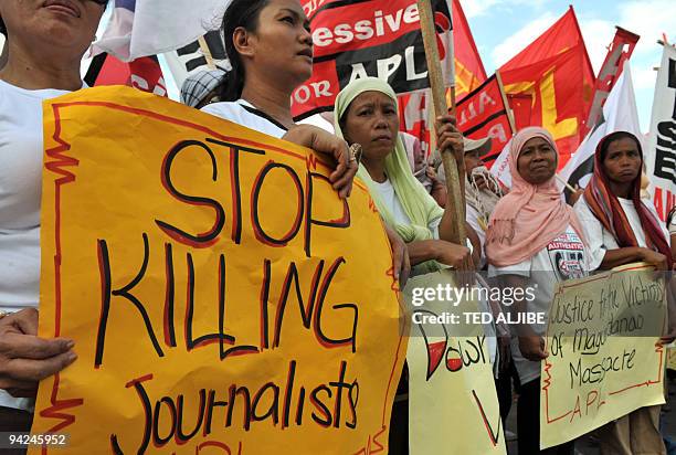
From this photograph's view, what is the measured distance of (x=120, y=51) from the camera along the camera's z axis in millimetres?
3289

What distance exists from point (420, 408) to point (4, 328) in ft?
3.76

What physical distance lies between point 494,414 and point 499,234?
3.95 feet

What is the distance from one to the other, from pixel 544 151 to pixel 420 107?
2443mm

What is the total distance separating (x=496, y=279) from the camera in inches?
107

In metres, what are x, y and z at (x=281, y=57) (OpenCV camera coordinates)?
(-0.15, -0.45, 1.59)

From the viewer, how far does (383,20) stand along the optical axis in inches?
147

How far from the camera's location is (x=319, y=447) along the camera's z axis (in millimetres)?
1269

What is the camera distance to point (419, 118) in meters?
5.44

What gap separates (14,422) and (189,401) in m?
0.29

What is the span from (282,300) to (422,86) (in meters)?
2.67

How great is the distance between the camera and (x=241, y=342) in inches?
46.0

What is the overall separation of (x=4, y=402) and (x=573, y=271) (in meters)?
2.42

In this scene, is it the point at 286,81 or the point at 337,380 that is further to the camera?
the point at 286,81

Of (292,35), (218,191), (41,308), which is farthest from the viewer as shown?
(292,35)

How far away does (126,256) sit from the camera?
3.43ft

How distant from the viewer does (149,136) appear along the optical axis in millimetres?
1131

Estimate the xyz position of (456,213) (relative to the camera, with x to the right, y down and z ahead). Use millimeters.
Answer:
(386, -45, 1955)

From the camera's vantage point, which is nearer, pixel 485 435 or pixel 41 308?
pixel 41 308

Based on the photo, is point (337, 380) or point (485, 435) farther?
point (485, 435)

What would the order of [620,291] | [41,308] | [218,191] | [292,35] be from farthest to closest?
[620,291] > [292,35] > [218,191] > [41,308]

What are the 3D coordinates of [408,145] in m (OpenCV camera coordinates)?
(0.46, -0.54, 3.98)

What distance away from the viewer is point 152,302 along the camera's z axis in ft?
3.48
